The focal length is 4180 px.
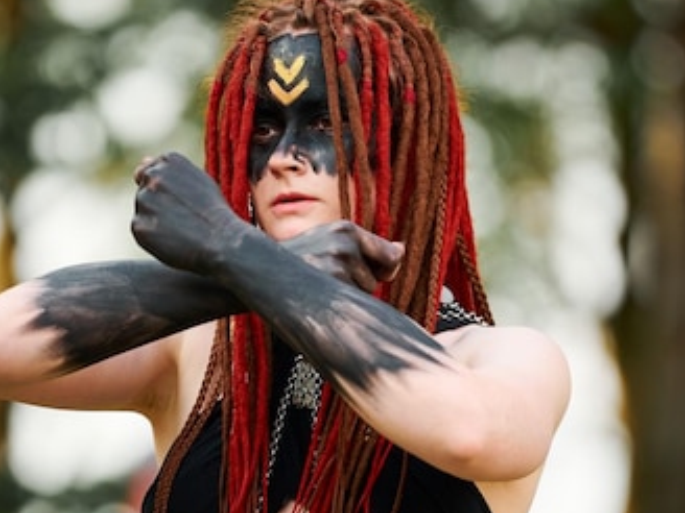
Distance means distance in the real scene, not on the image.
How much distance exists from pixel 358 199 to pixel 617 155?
2778 cm

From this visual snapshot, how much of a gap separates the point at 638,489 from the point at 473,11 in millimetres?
3311

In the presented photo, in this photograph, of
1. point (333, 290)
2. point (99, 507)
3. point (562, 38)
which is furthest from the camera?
point (562, 38)

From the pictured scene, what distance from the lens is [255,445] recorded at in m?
5.85

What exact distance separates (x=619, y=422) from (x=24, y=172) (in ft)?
52.3

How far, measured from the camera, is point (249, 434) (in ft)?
19.3

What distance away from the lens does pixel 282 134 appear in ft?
19.9

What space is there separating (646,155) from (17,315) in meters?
23.5

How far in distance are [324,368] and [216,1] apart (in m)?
18.6

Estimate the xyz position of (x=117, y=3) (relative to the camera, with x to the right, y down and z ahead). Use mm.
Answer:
(-1299, -1468, 24202)

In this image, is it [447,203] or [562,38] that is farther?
[562,38]

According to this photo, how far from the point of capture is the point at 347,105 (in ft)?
19.6

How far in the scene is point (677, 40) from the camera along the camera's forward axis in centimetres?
2724

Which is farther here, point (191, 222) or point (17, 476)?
point (17, 476)

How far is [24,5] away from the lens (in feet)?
94.4

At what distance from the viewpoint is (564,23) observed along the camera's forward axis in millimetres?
28786

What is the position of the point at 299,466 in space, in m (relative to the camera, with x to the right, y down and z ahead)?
(-0.06, 0.30, 5.89)

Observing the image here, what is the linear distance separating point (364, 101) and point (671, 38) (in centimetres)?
2212

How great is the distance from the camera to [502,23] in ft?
91.4

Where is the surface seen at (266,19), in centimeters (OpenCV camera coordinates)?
(-11, -36, 627)

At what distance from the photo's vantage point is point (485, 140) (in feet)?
101

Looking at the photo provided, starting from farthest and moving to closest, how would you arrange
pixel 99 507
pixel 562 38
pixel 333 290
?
pixel 562 38 → pixel 99 507 → pixel 333 290

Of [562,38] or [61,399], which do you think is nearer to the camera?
[61,399]
